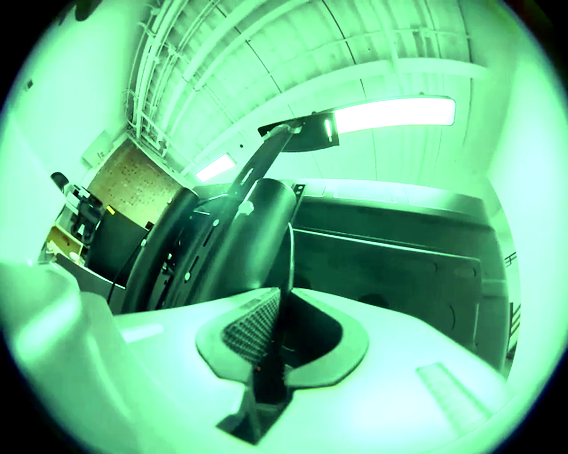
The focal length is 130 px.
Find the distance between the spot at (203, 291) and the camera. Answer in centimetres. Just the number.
10.5

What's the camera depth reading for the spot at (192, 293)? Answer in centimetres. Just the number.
14.0

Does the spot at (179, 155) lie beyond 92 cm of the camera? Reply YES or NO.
YES

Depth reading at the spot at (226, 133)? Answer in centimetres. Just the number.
142.5

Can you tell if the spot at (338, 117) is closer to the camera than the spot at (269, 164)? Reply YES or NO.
NO

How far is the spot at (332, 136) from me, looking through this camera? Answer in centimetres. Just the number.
33.7

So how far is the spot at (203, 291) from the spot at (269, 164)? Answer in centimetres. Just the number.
21.6

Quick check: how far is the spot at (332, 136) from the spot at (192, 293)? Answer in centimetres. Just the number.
47.1

